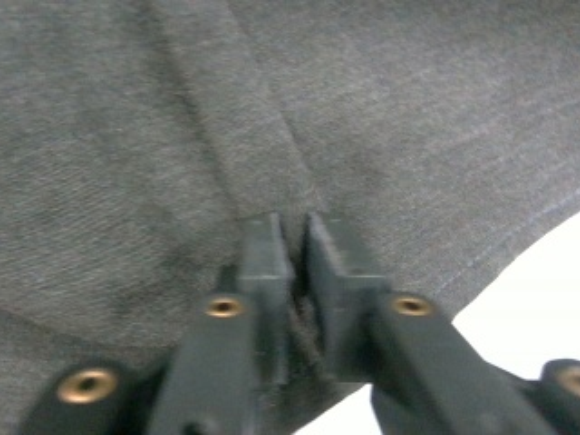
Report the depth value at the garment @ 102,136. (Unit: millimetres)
~110 millimetres
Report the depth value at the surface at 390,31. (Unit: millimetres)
~153 millimetres
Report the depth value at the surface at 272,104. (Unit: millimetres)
~127 millimetres
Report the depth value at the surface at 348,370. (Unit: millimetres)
~82 millimetres
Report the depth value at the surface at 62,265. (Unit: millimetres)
~96 millimetres
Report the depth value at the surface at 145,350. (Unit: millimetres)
~103 millimetres
